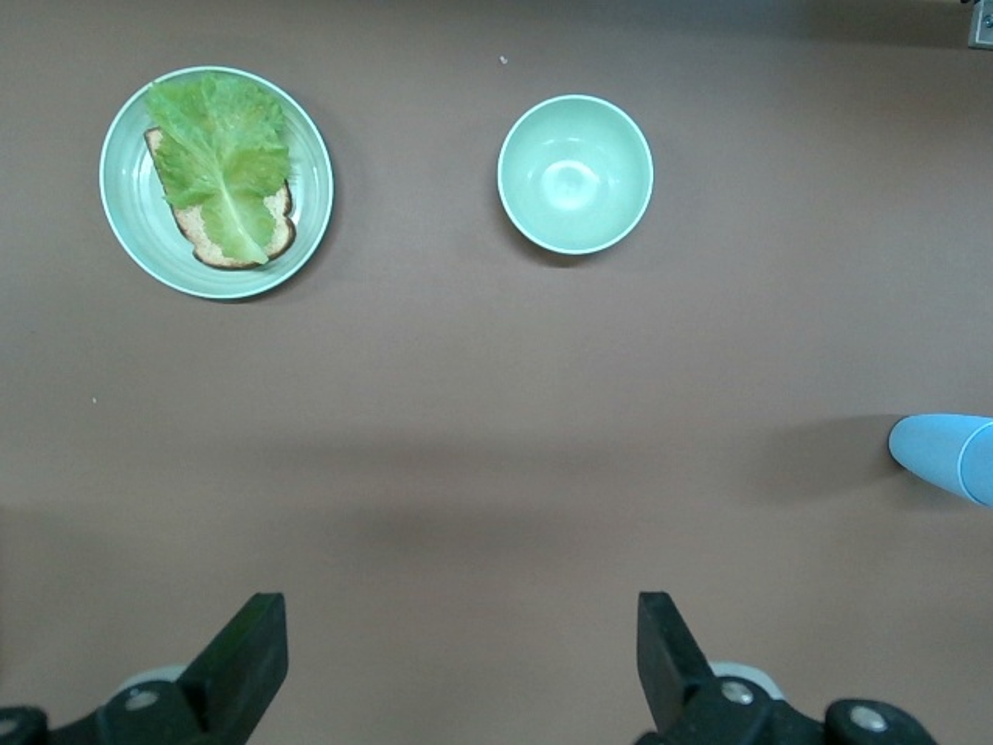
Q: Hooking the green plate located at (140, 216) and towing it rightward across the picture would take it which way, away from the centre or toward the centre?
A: toward the centre
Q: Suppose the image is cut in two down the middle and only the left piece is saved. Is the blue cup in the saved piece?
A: no
